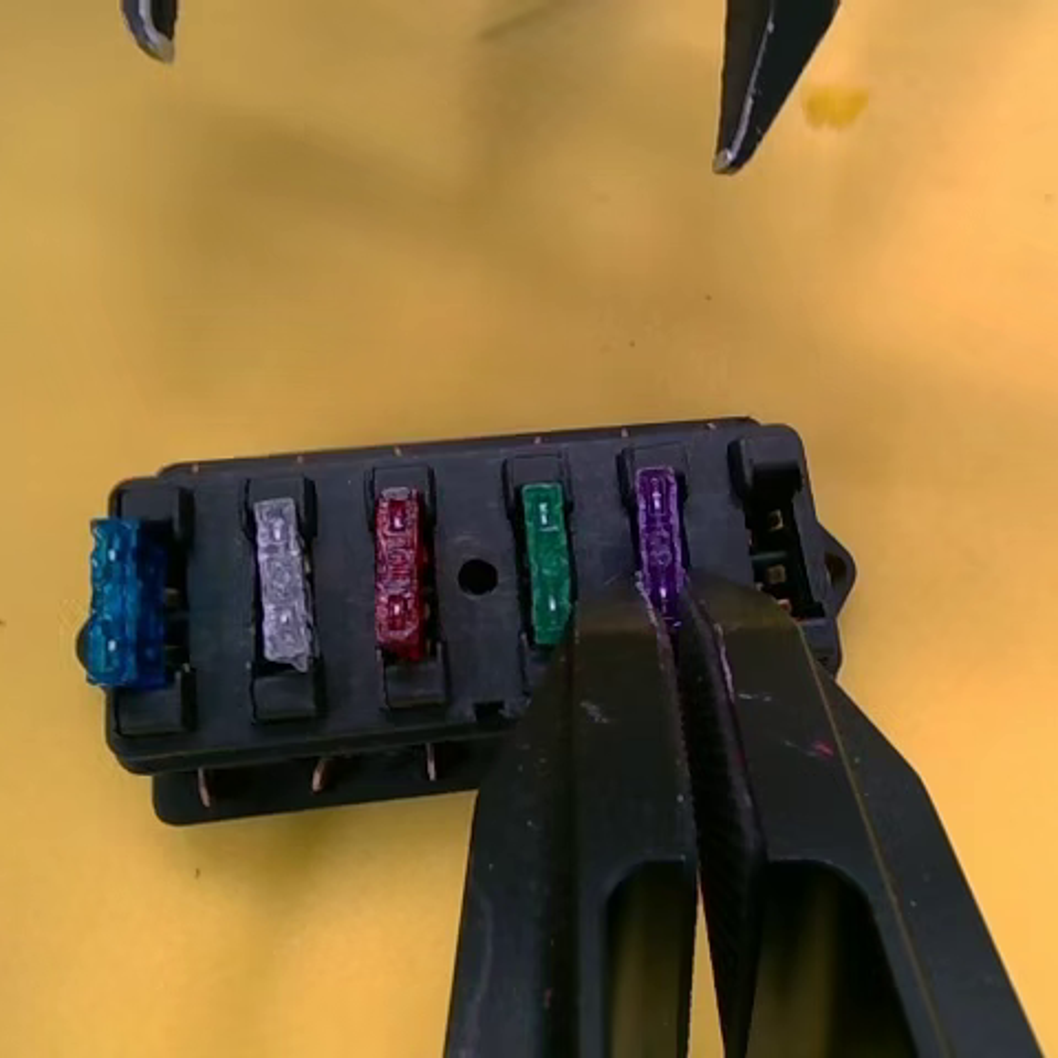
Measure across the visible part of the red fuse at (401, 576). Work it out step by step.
Physical size ≈ 2.2 cm
Edge pixels: (401, 488), (401, 660)
Size in pixels = 660 - 488 = 172 px
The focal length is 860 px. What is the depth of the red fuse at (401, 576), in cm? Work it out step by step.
Depth = focal length · physical size / size in pixels = 860 · 2.2 / 172 = 11.0 cm
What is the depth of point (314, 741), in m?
0.105
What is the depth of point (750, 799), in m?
0.062
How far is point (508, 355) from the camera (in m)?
0.140
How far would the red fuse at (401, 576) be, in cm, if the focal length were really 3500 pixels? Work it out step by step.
Depth = focal length · physical size / size in pixels = 3500 · 2.2 / 172 = 44.8 cm
